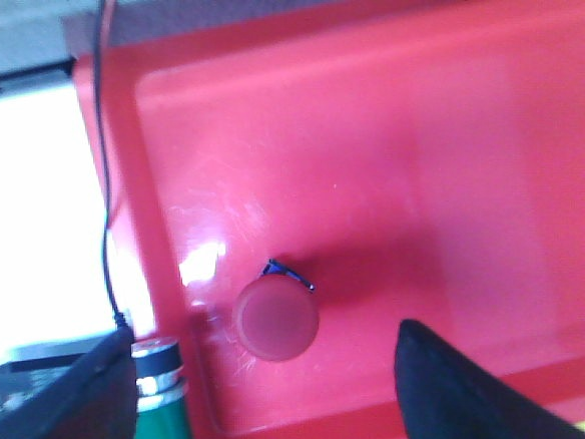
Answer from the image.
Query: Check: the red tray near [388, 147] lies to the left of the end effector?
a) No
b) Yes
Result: a
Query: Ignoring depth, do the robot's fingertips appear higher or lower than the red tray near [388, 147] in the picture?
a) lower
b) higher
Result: a
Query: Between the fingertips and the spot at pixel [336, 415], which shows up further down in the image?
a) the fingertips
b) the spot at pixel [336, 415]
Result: b
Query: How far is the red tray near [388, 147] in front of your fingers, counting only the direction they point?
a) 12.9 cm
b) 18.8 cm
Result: b
